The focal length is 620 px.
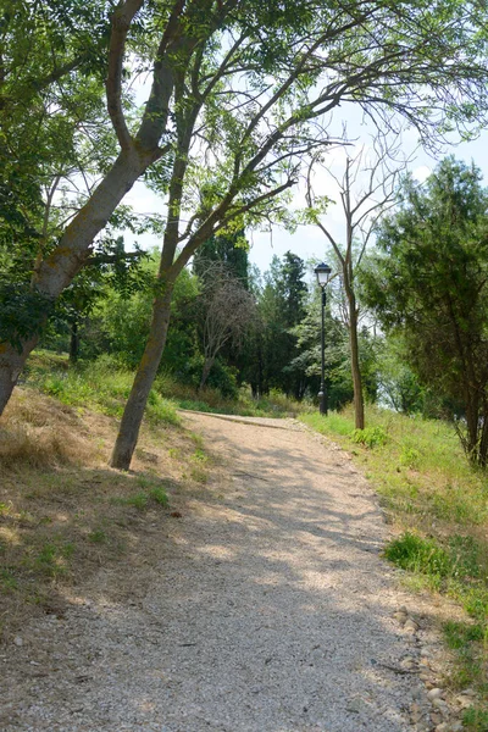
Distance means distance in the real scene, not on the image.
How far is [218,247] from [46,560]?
27.6 meters

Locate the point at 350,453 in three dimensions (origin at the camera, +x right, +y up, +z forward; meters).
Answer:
(2.31, -1.89, 13.30)

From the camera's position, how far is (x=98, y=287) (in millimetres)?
6684

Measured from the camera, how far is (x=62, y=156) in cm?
759

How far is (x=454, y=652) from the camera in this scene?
4.25m

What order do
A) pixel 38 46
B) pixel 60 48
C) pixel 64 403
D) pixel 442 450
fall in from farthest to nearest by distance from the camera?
pixel 442 450 > pixel 64 403 > pixel 38 46 > pixel 60 48

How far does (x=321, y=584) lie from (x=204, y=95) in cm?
667

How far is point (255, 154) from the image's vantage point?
8.80 metres

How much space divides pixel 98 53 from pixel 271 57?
1.74m

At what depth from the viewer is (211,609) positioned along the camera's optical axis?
468 cm

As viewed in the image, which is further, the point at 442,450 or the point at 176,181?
the point at 442,450

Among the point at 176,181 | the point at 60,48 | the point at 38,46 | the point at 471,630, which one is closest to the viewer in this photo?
the point at 471,630

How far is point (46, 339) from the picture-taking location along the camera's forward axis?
5203mm

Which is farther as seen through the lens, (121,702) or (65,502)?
(65,502)

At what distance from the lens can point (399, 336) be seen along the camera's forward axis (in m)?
13.1

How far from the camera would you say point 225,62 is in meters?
8.83

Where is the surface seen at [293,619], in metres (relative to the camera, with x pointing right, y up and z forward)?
(0.37, -1.91, 4.64)

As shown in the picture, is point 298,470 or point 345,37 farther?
point 298,470

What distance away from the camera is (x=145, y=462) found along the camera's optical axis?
9.74m

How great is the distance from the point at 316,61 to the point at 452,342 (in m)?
5.92

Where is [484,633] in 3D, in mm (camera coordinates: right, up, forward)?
(1757, -1952, 4488)

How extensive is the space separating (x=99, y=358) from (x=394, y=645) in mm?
17821

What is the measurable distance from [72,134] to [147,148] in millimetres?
3209
